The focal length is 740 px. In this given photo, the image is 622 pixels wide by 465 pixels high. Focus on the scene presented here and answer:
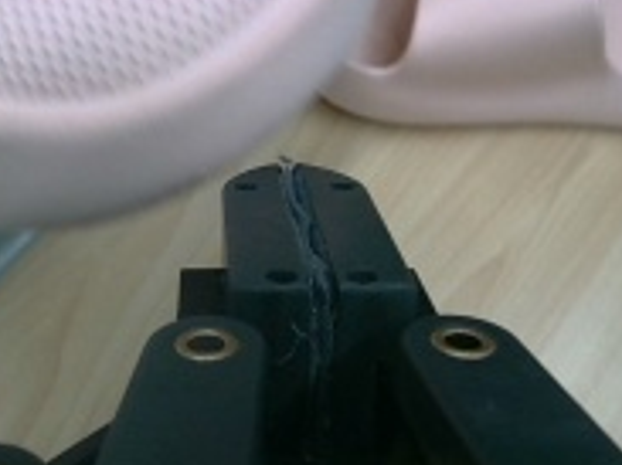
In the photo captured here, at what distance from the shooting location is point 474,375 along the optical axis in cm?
7.5

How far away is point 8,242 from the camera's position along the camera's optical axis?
0.31 meters

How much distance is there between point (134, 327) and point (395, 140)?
15.7 centimetres

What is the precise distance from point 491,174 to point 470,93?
1.67 inches

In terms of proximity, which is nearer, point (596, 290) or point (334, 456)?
point (334, 456)

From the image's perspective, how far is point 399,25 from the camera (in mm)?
363

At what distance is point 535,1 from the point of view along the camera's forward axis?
32.7cm

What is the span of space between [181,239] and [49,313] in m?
0.07

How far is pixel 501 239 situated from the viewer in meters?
0.36

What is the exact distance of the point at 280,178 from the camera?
0.486 feet

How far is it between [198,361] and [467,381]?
0.03 metres

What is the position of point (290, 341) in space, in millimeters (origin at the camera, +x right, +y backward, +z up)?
(-3, -90, -13)

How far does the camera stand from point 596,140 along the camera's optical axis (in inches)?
15.42

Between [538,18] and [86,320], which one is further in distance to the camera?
[538,18]

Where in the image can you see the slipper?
(28, 8)

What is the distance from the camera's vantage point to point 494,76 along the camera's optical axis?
35.2 cm

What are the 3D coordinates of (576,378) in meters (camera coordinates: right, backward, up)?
(0.116, -0.337, -0.065)

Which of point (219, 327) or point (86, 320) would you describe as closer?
point (219, 327)
